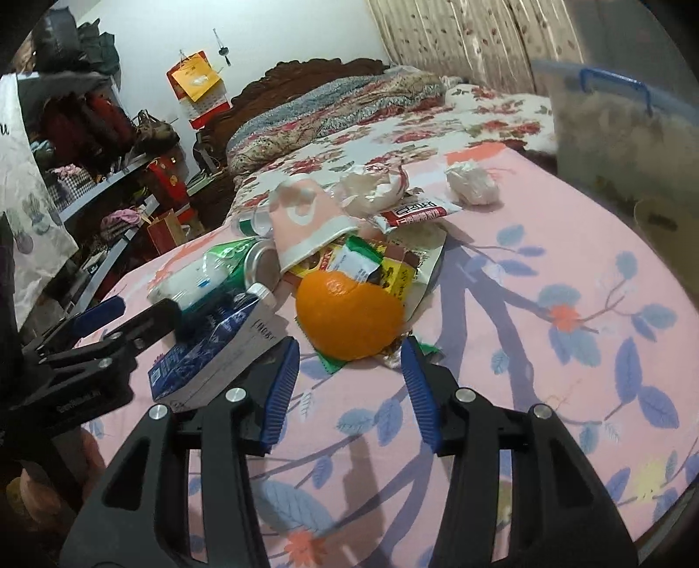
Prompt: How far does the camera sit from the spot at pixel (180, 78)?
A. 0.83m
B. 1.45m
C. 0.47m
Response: B

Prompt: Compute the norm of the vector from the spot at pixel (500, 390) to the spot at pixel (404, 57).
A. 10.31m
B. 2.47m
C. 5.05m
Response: B

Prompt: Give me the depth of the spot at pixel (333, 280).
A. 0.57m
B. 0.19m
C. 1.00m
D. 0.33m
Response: B

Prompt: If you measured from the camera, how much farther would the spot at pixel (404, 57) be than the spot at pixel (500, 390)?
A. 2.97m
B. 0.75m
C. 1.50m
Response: C

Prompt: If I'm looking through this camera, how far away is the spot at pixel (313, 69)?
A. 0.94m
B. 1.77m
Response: B

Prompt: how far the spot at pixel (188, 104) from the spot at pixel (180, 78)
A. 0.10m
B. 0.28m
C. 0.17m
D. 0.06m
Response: B

